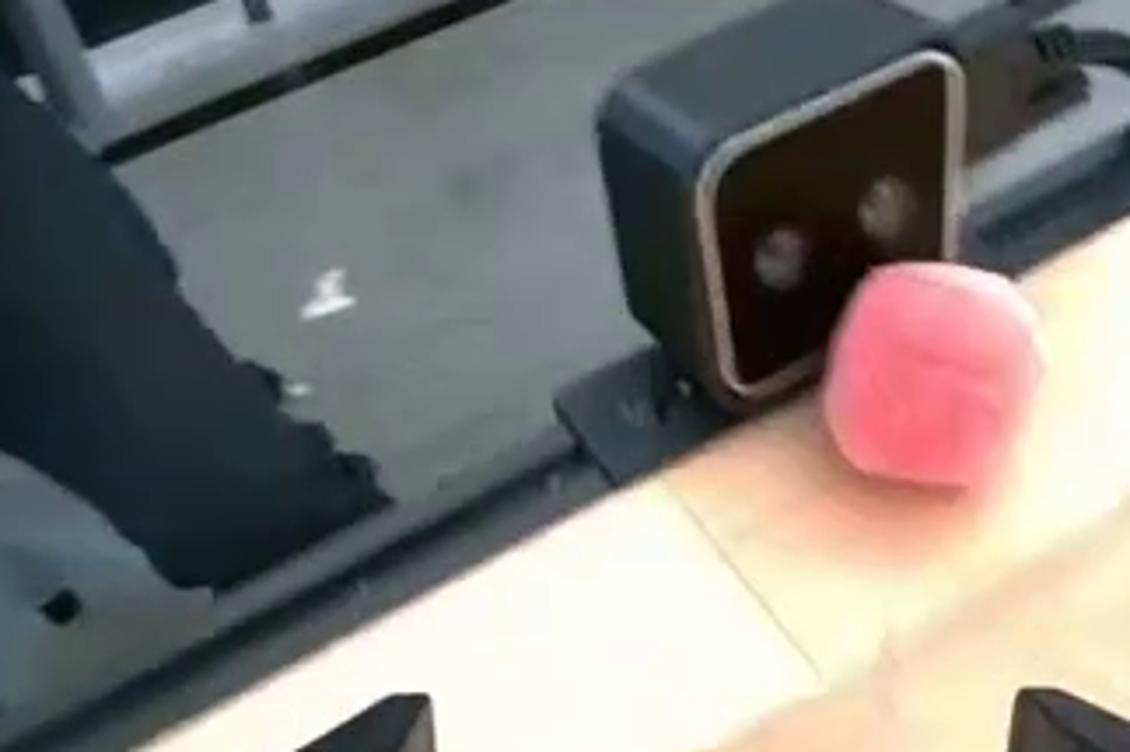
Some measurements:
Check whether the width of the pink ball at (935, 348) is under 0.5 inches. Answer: No
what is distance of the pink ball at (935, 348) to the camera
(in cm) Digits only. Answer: 15.4
